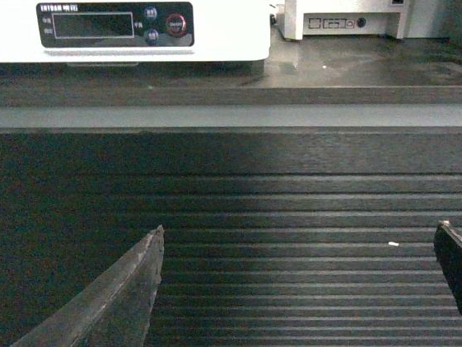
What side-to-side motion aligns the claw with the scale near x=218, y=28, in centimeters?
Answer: left 5 cm
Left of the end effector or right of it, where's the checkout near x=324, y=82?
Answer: right
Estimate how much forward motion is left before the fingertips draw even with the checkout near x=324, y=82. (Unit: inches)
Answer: 9 in
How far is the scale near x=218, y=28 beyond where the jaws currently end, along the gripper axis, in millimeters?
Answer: 226 mm
